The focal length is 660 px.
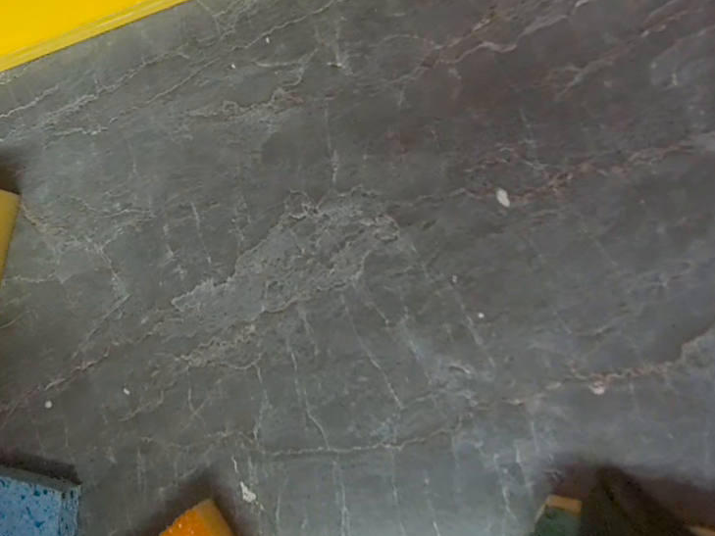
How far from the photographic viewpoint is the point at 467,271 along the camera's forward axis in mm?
252

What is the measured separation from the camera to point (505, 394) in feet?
0.812

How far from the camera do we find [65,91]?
0.291 metres

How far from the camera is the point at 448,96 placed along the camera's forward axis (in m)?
0.258

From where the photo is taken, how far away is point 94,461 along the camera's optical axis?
275 millimetres

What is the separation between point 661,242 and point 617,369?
4.2 cm

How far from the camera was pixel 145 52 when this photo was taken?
0.284 metres

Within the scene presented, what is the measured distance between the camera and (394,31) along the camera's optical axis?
0.863 feet

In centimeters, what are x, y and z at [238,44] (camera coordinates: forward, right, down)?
(27.5, -5.2, -9.1)

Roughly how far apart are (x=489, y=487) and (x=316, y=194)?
112 mm

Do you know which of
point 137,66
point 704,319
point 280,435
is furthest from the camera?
point 137,66

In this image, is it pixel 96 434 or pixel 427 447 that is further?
pixel 96 434

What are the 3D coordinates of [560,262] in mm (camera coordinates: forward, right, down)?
(247, 68, -4)

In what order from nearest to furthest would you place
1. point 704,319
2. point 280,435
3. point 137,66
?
point 704,319, point 280,435, point 137,66

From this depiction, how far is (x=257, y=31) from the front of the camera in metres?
0.274

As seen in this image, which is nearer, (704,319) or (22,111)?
(704,319)

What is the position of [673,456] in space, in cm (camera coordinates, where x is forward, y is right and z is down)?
(23.8, 9.5, 5.1)

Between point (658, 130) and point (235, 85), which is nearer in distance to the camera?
point (658, 130)

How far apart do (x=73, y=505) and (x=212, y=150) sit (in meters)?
0.146

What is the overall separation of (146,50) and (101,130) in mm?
41

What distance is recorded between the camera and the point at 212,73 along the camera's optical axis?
10.91 inches

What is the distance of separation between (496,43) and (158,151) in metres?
0.146

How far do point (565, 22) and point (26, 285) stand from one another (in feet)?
0.815
